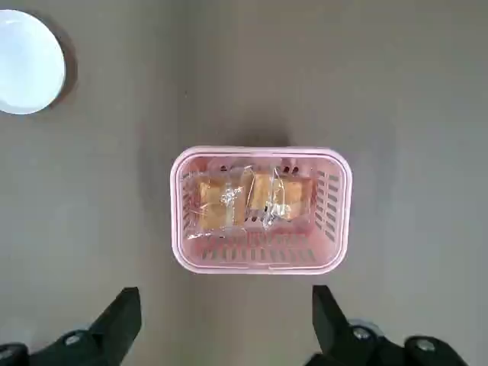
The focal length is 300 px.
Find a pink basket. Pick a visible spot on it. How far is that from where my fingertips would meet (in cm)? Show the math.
Where the fingertips would meet: pixel (228, 287), depth ≈ 15.6 cm
Pink basket: pixel (261, 270), depth ≈ 45.7 cm
Ahead = object depth - fingertip depth = 45.7 - 15.6 = 30.1 cm
Right of the fingertips ≈ 3.4 cm
Down from the fingertips ≈ 7.8 cm
Total distance = sqrt(ahead^2 + right^2 + down^2) = sqrt(30.1^2 + 3.4^2 + 7.8^2) = 31.3 cm
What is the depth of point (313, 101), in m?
0.57
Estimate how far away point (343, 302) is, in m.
0.63
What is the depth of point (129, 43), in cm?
55.6
